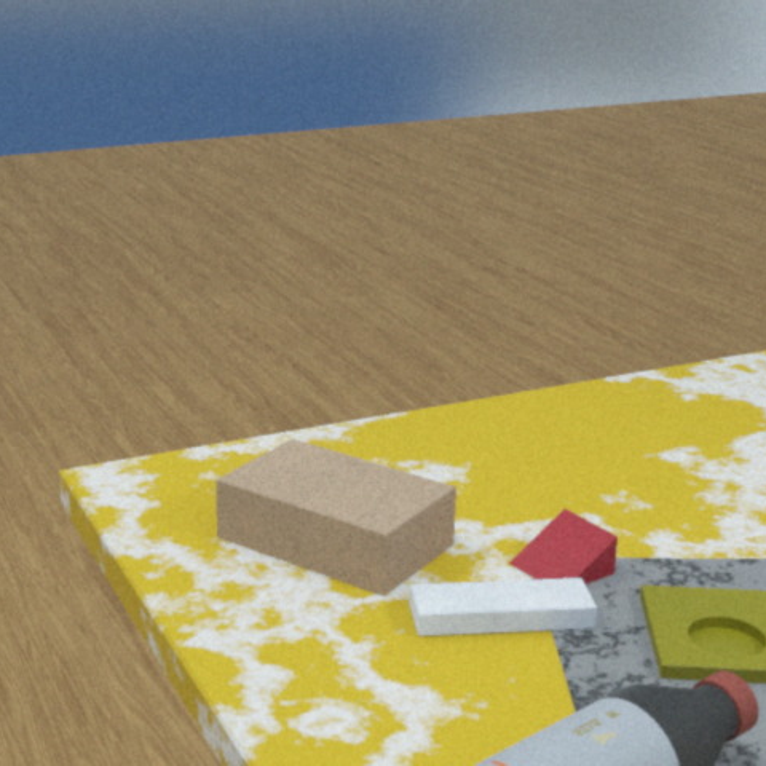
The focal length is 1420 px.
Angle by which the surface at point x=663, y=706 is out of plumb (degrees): 76
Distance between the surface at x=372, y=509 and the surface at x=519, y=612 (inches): 4
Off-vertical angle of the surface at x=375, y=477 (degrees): 90
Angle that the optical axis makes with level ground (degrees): 21
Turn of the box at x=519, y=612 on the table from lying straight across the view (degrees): 7
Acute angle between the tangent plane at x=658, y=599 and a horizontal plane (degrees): 0
